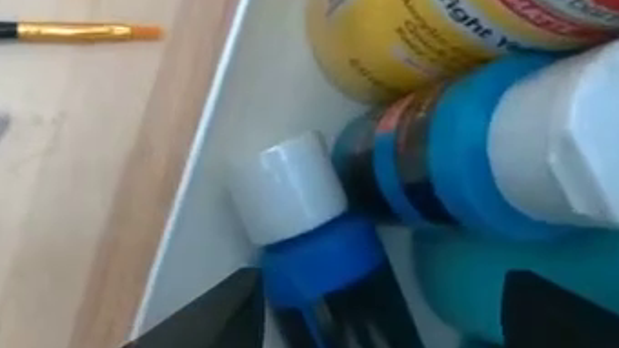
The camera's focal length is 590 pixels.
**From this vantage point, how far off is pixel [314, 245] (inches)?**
5.3 in.

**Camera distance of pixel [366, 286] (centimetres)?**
13.6 cm.

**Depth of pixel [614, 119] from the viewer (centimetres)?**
7.8 cm.

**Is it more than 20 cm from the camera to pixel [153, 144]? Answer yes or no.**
No.

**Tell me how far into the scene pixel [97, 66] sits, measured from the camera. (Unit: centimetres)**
15.6 cm.

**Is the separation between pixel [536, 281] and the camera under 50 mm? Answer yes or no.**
No.

